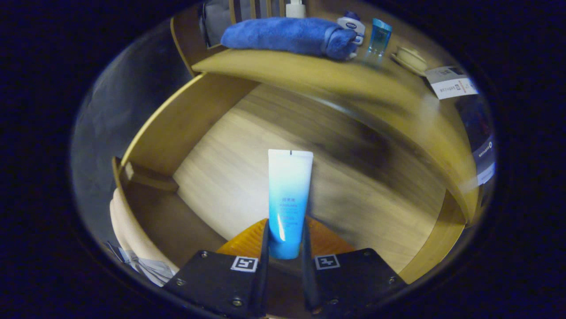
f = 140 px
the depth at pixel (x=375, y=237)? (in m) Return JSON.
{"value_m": 0.160}
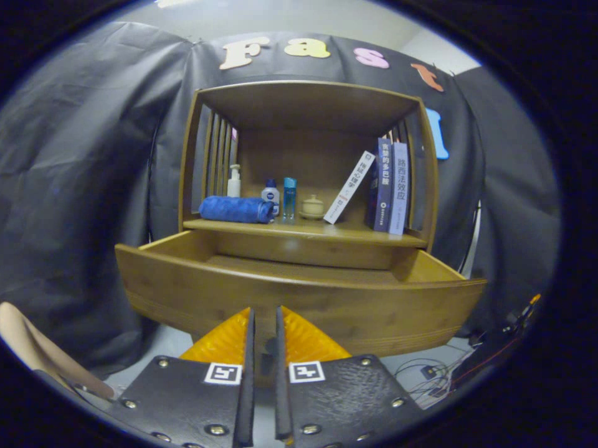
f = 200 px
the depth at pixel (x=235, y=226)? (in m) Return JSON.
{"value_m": 0.392}
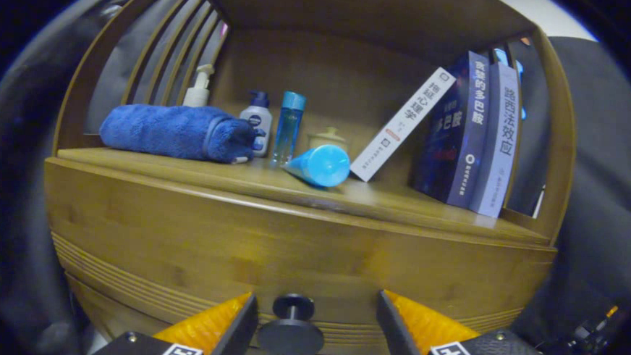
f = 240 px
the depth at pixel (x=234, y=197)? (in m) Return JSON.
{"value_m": 0.126}
